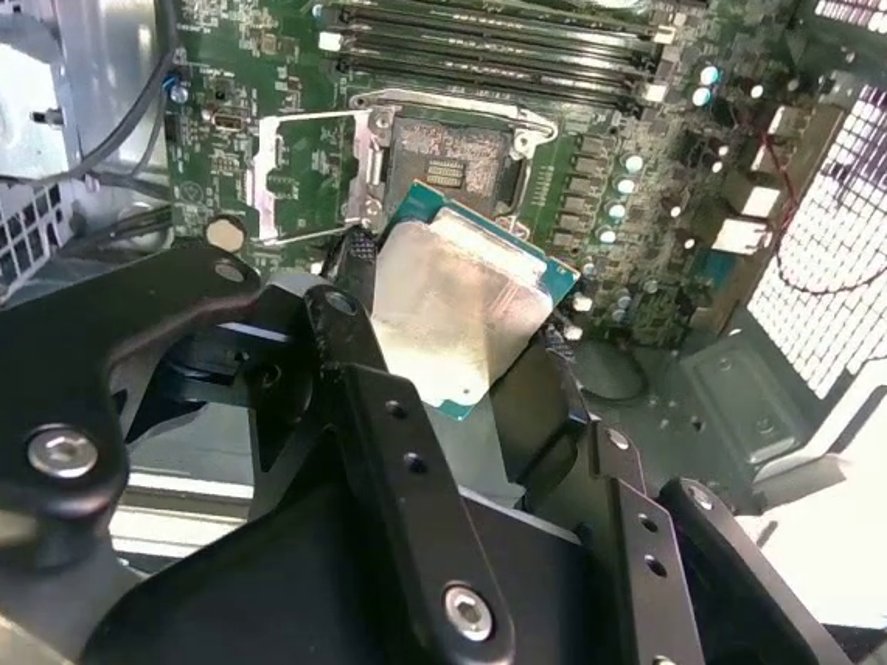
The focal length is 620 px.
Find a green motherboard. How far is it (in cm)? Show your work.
Position in the image: (586, 107)
Endpoints: (170, 160), (749, 160)
Apparent span = 749 - 170 = 579 px
Physical span ~ 29.2 cm
Depth = focal length * physical span / apparent span = 620 * 29.2 / 579 = 31.3 cm
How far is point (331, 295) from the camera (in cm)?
11.4
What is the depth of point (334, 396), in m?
0.089
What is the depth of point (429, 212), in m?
0.134
